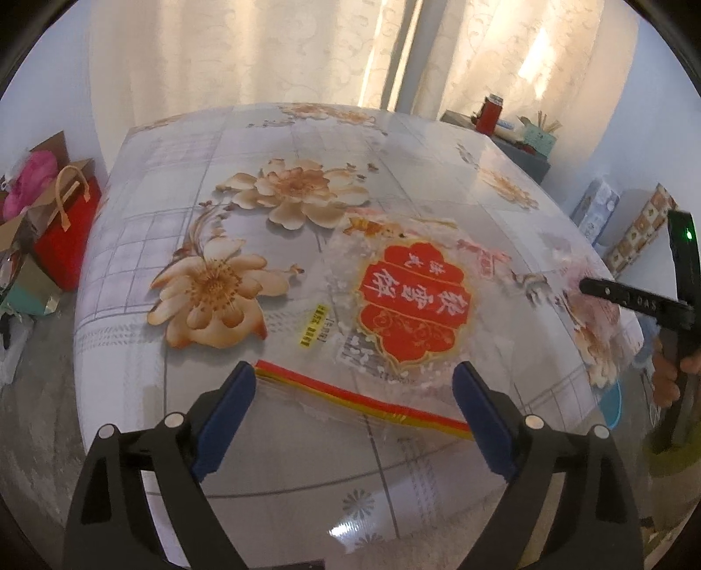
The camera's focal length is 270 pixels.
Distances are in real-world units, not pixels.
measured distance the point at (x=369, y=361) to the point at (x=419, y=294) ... 6 cm.
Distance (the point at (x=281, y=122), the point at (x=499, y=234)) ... 33 cm.
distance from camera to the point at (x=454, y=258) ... 20 cm.
